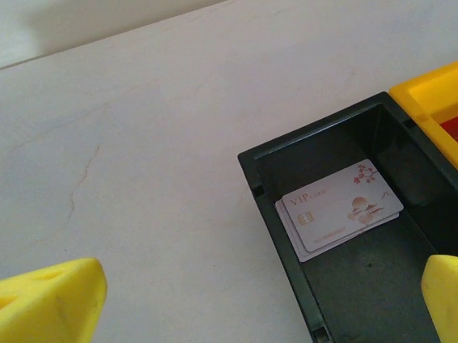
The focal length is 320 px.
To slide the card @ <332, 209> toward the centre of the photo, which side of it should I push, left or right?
right
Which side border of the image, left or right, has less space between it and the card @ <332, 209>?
right
